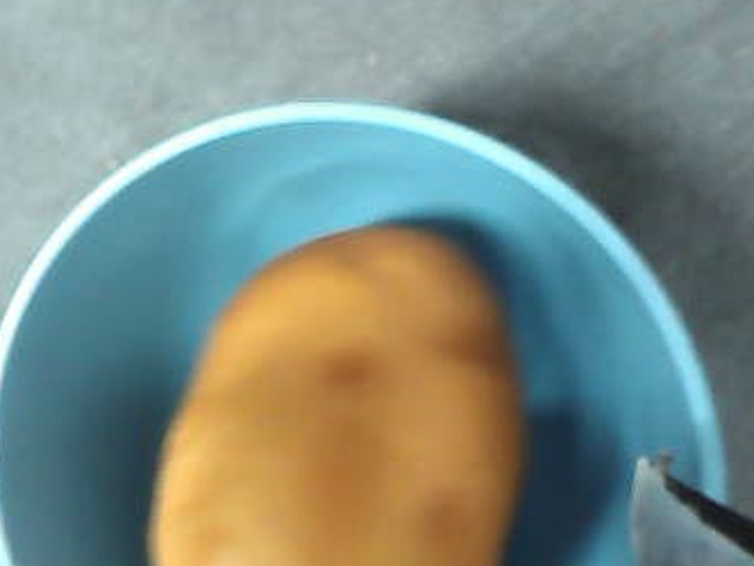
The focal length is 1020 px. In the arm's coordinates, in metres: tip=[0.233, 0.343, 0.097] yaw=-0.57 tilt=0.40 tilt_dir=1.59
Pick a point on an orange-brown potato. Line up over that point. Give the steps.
Orange-brown potato: at (339, 485)
Going straight down, the gripper lands at: (323, 463)
Offset right in the picture ≈ 0.002 m
Offset up in the picture ≈ -0.003 m
Picture right, in the arm's axes = (cos(yaw), sin(yaw)) = (cos(-0.57), sin(-0.57)) = (0.842, -0.540)
Picture up, in the arm's axes = (-sin(yaw), cos(yaw)) = (0.540, 0.842)
Move = offset right × picture right + offset up × picture up = 0.002 × (0.842, -0.540) + (-0.003) × (0.540, 0.842) = (0.000, -0.004) m
New position = tip + move = (0.233, 0.343) + (0.000, -0.004) = (0.233, 0.339) m
Length of the move = √(0.000² + (-0.004)²) = 0.004 m
Already lined up (within 0.02 m)? 0.004 < 0.02, so yes
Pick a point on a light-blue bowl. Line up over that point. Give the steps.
Light-blue bowl: at (87, 433)
Going straight down, the gripper lands at: (323, 463)
Offset right in the picture ≈ -0.051 m
Offset up in the picture ≈ -0.003 m
Picture right, in the arm's axes = (cos(yaw), sin(yaw)) = (cos(-0.57), sin(-0.57)) = (0.842, -0.540)
Picture up, in the arm's axes = (-sin(yaw), cos(yaw)) = (0.540, 0.842)
Move = offset right × picture right + offset up × picture up = -0.051 × (0.842, -0.540) + (-0.003) × (0.540, 0.842) = (-0.045, 0.025) m
New position = tip + move = (0.233, 0.343) + (-0.045, 0.025) = (0.188, 0.368) m
Length of the move = √((-0.045)² + 0.025²) = 0.051 m
Already lined up (within 0.02 m)? 0.051 ≥ 0.02, so no
